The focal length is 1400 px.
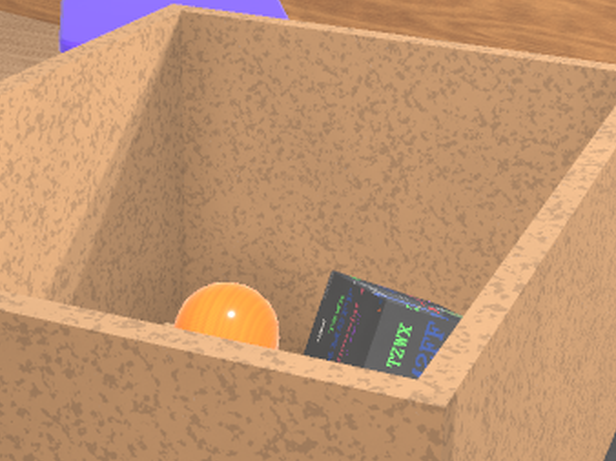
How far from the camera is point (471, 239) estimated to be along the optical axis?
2.706 ft

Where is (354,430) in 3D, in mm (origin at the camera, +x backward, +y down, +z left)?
(-432, 62, -14)

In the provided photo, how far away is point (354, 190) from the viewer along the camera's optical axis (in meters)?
0.844

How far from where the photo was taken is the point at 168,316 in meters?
0.901

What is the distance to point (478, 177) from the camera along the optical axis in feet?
2.655

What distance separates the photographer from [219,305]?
2.719 feet

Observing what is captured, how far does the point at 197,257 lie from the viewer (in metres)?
0.905

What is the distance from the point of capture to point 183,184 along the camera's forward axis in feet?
2.914

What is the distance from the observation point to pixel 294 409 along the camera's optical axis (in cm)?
43.8

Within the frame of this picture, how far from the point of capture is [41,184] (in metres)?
0.733
